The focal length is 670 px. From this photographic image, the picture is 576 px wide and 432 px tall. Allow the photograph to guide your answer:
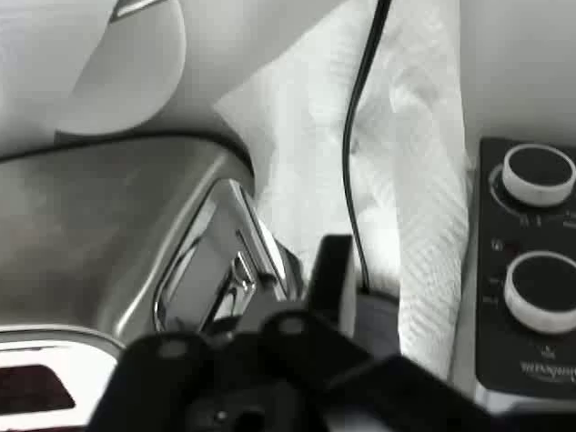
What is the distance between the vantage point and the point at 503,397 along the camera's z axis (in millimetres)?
286

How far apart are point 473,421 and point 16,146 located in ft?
1.631

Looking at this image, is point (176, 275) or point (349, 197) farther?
point (349, 197)

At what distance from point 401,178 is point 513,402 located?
0.541ft

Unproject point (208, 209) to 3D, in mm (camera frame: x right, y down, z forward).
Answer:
(-48, -4, 437)

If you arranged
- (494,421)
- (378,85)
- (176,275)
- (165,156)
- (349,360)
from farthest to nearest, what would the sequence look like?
1. (165,156)
2. (378,85)
3. (176,275)
4. (349,360)
5. (494,421)

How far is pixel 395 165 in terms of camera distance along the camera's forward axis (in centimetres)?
41.9

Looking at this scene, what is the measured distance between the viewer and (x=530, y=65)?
0.406 metres

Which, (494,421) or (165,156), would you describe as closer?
(494,421)

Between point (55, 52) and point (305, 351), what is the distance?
0.395 meters

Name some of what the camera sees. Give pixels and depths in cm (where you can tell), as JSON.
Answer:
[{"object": "top knob", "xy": [549, 293], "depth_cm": 30.1}, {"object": "bottom knob", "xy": [539, 175], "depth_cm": 36.2}, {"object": "black cord", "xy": [371, 45]}]

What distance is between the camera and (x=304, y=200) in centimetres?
48.2

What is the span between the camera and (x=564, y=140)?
16.96 inches

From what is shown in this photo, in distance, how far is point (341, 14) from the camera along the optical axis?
1.329 feet

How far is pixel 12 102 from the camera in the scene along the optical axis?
494 mm

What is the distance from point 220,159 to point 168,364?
35.6 centimetres

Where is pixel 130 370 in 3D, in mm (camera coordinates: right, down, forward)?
(-23, 24, 110)

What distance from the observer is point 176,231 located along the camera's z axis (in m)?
0.411
